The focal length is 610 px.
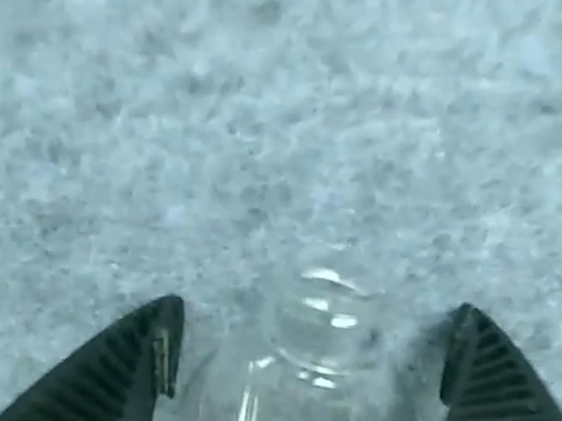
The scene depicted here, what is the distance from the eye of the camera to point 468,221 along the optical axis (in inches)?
4.45

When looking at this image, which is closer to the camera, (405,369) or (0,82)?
(0,82)

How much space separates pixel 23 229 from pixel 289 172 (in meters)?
0.049

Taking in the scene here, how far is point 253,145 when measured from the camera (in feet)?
0.345

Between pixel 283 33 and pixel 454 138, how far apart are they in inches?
1.35

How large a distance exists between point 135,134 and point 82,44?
0.017m

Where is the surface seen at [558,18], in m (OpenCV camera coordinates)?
(0.044, -0.030, 0.100)

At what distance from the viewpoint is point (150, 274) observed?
0.114 m

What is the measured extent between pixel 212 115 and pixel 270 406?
5.7 cm

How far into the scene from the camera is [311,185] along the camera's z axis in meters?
0.109

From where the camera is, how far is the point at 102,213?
0.109 metres

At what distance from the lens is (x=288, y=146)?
10.6 cm

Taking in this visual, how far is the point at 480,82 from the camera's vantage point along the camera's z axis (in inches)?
4.07

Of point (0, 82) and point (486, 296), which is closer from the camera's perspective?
point (0, 82)

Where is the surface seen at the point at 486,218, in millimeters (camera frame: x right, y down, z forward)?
(37, 1, 113)

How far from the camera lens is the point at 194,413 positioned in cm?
12.1

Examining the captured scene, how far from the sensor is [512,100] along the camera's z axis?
10.5 cm

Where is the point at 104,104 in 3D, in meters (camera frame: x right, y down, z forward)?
(-0.030, -0.018, 0.101)

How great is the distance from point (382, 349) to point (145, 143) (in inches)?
2.31

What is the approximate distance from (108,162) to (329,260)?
0.044 m
